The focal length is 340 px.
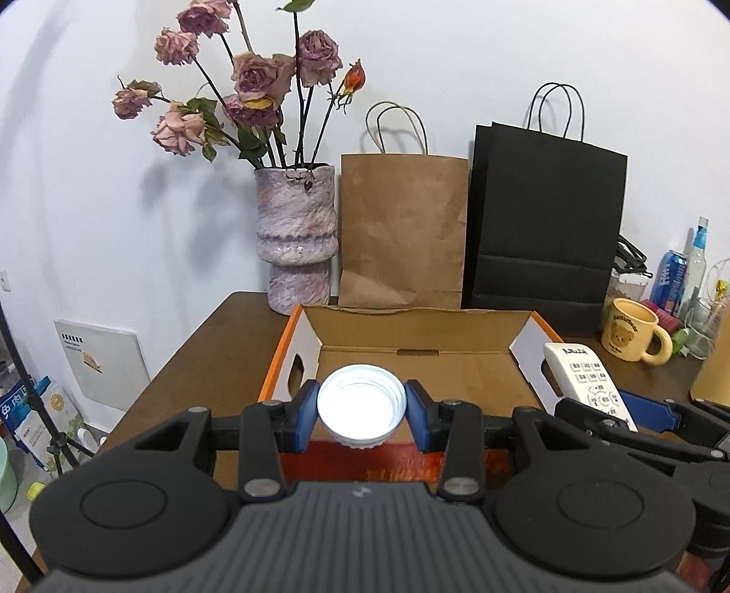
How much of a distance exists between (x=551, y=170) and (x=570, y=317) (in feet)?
0.806

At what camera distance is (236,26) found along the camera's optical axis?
17.07 inches

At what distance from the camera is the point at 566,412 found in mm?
162

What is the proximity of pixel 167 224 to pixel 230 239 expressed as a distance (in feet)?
0.517

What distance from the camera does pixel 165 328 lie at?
2.412 ft

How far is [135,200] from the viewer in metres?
0.601

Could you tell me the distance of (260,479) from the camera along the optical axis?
61mm

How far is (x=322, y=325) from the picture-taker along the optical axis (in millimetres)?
448

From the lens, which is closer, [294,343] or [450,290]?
[294,343]

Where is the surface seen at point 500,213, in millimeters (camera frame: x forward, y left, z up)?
(456, -200, 133)

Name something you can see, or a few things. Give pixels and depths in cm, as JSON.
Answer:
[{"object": "cardboard box", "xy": [411, 361], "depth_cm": 44.8}, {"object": "white cap", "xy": [362, 403], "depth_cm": 13.6}]

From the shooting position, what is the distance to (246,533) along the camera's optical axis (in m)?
0.045

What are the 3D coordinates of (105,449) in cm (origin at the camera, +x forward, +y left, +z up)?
(26.3, 27.8, -15.6)

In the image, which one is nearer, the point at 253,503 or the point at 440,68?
the point at 253,503

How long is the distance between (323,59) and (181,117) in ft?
0.631

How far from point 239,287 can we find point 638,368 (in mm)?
762

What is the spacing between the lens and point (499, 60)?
0.436 m

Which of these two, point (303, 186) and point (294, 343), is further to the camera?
point (303, 186)
